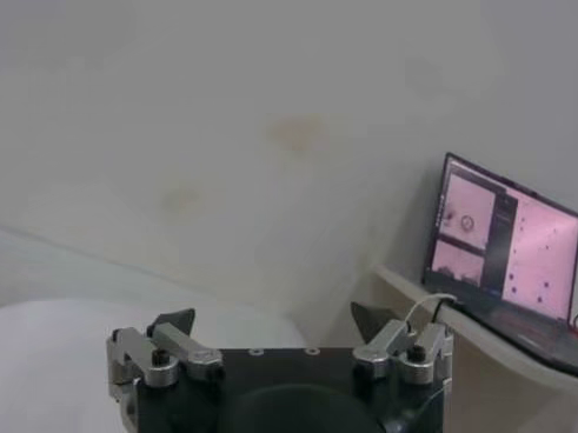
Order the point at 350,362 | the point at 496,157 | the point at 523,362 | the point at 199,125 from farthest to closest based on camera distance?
the point at 496,157, the point at 199,125, the point at 523,362, the point at 350,362

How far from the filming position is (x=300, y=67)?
70.0 centimetres

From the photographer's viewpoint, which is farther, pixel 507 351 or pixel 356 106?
pixel 356 106

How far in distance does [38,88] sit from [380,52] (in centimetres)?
59.8

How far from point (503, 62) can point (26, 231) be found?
94.3cm

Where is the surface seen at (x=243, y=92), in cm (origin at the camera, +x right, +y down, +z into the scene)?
(-8.2, -21.6, 67.6)

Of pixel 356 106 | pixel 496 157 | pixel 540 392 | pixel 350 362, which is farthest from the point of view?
pixel 540 392

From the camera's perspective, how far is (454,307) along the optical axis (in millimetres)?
599

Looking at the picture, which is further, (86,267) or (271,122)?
(271,122)

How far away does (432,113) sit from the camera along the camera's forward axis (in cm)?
78.7

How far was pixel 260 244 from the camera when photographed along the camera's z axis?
0.724 meters

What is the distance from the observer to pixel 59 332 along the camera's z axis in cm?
37.9

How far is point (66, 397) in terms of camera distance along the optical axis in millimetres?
310

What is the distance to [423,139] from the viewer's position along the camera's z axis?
790 millimetres

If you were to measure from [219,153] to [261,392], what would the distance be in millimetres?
584

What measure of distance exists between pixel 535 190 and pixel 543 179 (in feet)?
0.099

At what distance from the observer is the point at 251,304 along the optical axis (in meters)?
0.732

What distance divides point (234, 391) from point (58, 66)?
0.654 meters

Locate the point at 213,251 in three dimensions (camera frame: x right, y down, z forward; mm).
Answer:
(-139, 64, 700)

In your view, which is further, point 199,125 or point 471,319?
point 199,125

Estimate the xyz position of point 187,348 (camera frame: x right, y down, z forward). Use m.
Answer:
(-0.041, 0.053, 0.153)

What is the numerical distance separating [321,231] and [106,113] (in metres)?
0.438

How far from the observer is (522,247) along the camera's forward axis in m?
0.807
